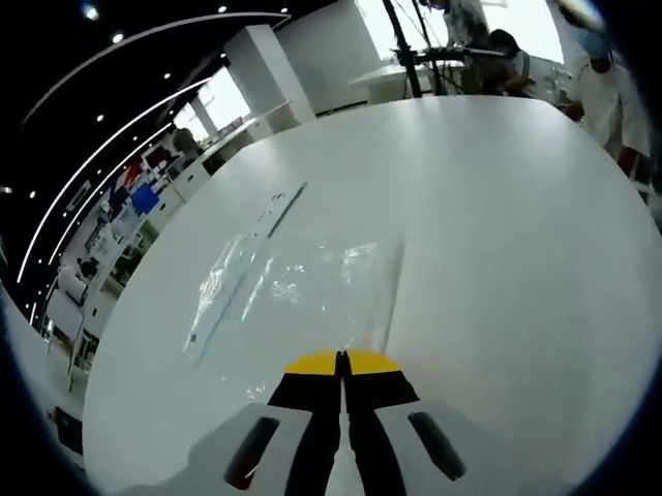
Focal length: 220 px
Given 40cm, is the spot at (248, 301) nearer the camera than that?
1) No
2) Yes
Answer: 2)
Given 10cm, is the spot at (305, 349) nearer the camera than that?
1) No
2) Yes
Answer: 1)
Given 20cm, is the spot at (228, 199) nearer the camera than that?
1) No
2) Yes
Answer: 1)
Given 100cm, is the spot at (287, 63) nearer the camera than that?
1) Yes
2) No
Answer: 2)
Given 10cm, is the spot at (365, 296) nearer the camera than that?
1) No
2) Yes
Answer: 1)
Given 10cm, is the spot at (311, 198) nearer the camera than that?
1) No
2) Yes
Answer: 1)
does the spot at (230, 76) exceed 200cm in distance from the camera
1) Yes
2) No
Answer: 1)
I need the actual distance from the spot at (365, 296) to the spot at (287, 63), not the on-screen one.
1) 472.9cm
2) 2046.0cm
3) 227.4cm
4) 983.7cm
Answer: 1)
